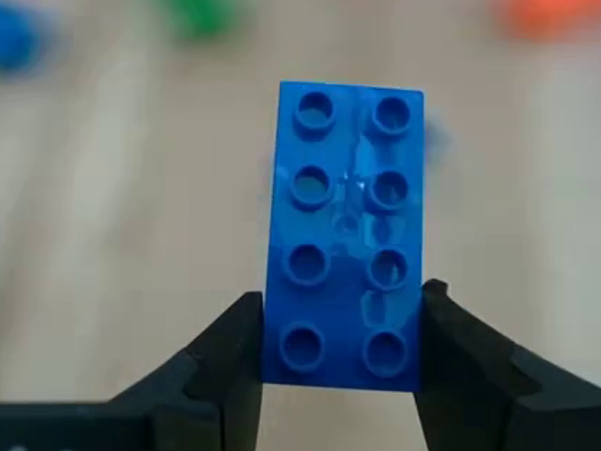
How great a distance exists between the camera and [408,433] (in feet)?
0.595

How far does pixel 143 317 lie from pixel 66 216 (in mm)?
64

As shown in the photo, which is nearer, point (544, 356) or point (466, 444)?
point (466, 444)

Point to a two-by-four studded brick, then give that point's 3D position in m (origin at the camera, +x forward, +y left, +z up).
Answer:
(350,234), at (0.095, -0.010, -0.002)

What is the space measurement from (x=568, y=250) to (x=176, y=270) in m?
0.174

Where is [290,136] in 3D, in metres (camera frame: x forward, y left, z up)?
(0.097, 0.002, 0.019)

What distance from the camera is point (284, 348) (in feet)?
0.295

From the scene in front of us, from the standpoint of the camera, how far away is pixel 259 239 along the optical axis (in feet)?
0.688

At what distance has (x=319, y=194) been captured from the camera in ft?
0.318

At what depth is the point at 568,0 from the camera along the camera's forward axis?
253mm

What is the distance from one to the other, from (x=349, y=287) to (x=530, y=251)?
0.478 feet

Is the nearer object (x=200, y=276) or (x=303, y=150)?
(x=303, y=150)

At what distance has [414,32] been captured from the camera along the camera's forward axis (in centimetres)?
24.9

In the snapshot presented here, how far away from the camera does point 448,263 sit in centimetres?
20.5

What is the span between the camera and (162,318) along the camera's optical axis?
0.197 m

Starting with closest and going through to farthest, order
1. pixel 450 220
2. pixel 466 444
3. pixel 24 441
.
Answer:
pixel 24 441
pixel 466 444
pixel 450 220

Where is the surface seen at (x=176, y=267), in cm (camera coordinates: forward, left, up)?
(20.6, 5.6, -1.9)

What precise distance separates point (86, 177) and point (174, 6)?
111 millimetres
